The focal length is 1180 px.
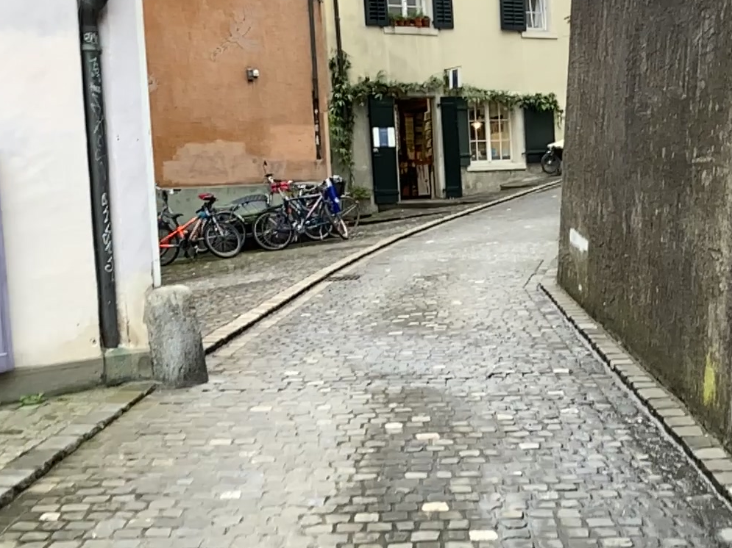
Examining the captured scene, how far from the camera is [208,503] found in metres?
4.58

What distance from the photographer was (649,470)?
4736 mm

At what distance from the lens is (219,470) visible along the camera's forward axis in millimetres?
5014

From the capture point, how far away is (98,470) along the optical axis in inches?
199
